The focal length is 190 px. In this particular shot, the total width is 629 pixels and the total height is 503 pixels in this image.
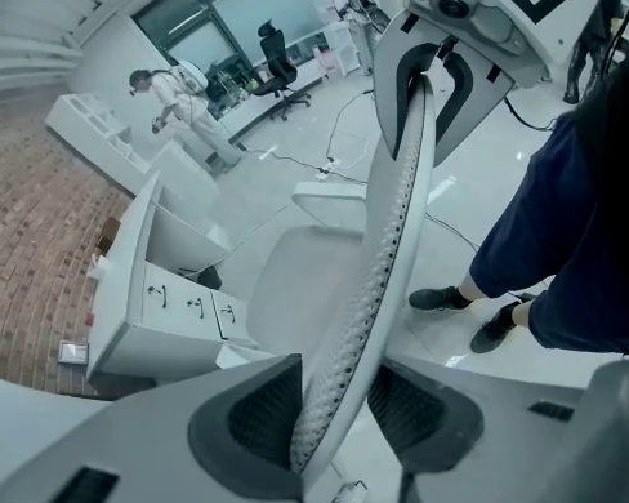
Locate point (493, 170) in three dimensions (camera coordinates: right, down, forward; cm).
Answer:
(109.5, -52.1, 88.5)

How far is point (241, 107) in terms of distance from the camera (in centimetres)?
249.9

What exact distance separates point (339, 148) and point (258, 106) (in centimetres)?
203.3

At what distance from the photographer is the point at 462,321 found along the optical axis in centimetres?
65.9

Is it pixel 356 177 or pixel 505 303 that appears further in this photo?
pixel 356 177

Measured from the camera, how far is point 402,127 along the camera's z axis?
124 mm

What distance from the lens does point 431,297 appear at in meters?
0.725

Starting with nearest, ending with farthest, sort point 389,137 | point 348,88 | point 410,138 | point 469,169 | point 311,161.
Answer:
1. point 410,138
2. point 389,137
3. point 469,169
4. point 311,161
5. point 348,88

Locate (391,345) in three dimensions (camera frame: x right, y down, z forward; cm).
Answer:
(33.0, 40.8, 75.3)

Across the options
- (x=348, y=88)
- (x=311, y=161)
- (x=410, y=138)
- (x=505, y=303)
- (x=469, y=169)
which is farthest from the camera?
(x=348, y=88)

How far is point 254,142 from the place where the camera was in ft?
7.828

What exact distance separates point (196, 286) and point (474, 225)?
57.43 inches

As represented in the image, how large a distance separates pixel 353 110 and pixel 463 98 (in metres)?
2.199

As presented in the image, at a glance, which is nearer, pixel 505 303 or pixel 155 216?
pixel 505 303

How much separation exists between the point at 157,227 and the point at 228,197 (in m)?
0.945

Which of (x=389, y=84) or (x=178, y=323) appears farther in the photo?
(x=178, y=323)

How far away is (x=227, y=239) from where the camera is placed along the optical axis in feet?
5.276

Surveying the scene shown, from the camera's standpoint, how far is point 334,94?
7.225ft

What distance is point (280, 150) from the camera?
1.951 metres

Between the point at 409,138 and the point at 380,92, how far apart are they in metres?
0.049

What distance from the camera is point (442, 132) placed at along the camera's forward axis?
11.5 cm

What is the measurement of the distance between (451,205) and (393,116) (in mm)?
1067

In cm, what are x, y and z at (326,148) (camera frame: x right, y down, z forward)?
(9.7, -90.3, 160.5)
